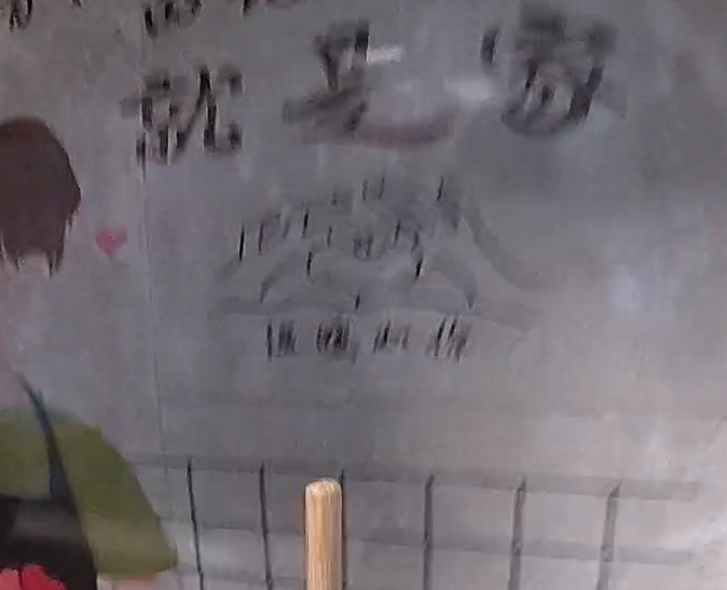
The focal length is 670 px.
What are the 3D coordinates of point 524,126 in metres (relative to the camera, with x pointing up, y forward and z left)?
(0.073, 0.268, -0.067)

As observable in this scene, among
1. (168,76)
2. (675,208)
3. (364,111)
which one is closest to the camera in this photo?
(675,208)

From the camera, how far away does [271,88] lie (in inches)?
11.78

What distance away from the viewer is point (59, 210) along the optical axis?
33.7 cm

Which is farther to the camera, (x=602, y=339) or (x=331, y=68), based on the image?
(x=331, y=68)

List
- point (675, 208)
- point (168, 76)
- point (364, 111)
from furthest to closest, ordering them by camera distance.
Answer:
point (168, 76), point (364, 111), point (675, 208)

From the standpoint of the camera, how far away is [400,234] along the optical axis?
0.285 metres

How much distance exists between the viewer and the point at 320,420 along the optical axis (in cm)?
29.7

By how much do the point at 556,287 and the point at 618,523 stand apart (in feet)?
0.343

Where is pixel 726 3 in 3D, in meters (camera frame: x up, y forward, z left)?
(0.136, 0.240, -0.156)

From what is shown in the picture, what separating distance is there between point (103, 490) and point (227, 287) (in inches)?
5.44

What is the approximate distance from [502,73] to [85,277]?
0.754ft

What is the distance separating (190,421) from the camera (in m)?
0.317

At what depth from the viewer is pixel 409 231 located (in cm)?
28.4

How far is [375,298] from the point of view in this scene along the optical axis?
0.947ft

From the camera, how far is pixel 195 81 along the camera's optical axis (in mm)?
310

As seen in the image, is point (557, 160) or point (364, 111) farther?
point (364, 111)

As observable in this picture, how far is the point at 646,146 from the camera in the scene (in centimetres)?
25.4

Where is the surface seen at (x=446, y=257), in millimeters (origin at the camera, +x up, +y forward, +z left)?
(16, 279, -35)

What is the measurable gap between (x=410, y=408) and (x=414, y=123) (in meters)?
0.124

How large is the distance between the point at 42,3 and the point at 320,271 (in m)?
0.244

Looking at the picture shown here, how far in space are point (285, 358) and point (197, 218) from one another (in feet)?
0.263
